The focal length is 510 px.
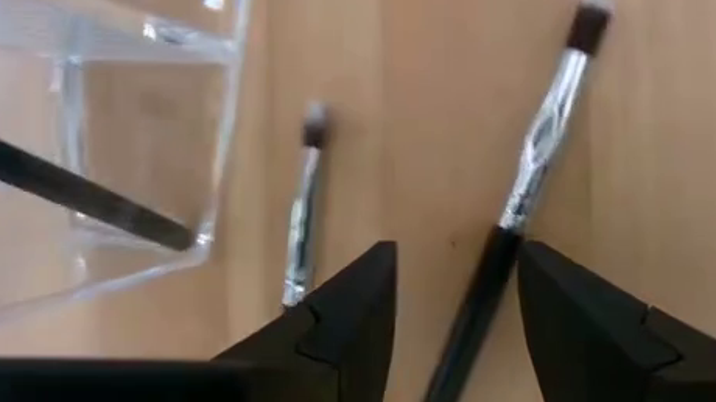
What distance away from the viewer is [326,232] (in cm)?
12.7

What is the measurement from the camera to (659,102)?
9.7cm

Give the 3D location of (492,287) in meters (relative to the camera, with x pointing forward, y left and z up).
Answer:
(0.110, -0.030, -0.019)

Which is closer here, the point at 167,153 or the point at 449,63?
the point at 449,63

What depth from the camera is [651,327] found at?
0.064 metres

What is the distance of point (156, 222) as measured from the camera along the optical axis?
14.3 cm

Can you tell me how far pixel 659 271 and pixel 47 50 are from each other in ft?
0.567

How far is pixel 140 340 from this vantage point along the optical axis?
151 mm

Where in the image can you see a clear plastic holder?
(145, 80)

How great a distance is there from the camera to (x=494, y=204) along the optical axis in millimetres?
111

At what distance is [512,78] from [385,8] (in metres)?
0.035

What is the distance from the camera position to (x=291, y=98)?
0.129 m

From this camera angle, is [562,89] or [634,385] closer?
[634,385]

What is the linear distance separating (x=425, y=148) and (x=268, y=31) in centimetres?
5.1

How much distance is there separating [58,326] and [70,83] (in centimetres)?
7.2

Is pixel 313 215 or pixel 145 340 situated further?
pixel 145 340

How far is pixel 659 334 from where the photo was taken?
62mm

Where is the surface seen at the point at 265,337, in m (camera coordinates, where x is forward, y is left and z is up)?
(0.067, 0.012, -0.017)
